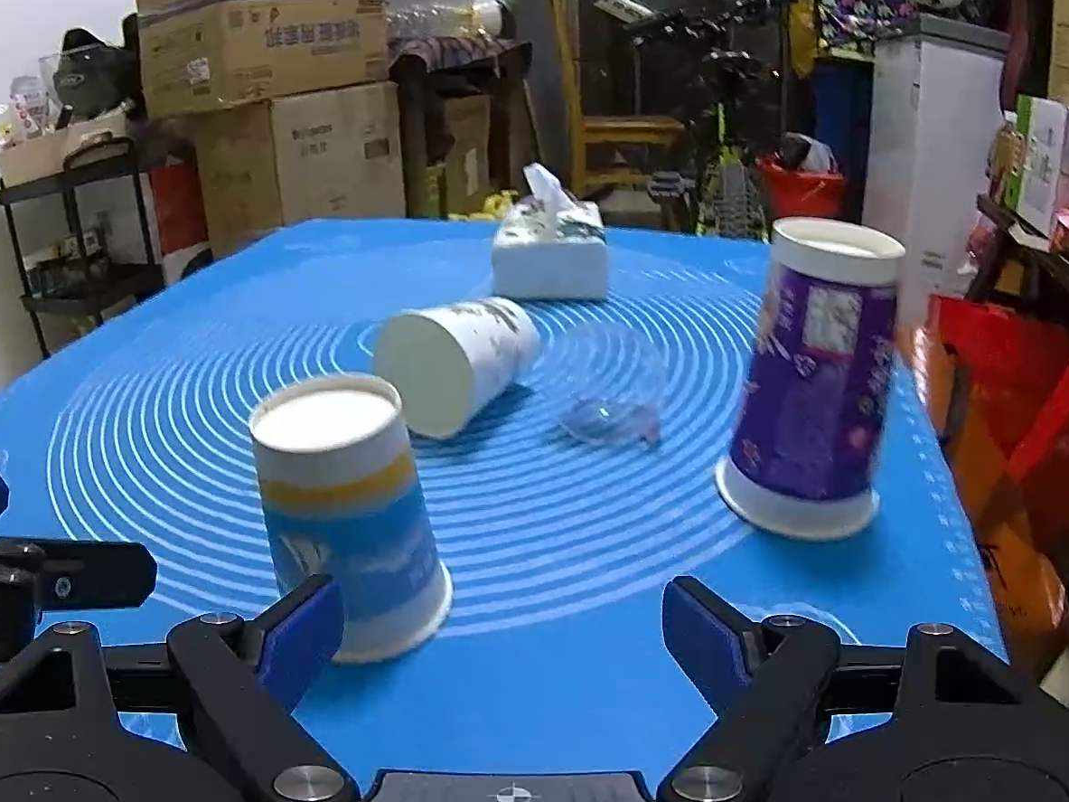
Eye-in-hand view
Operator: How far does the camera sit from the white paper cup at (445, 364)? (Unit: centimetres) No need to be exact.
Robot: 33 centimetres
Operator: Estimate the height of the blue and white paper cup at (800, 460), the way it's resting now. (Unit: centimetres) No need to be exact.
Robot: 12 centimetres
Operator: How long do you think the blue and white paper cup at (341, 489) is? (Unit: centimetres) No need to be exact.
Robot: 10 centimetres
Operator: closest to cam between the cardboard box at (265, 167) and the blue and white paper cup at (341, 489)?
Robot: the blue and white paper cup
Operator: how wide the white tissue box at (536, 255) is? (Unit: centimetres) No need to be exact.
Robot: 9 centimetres
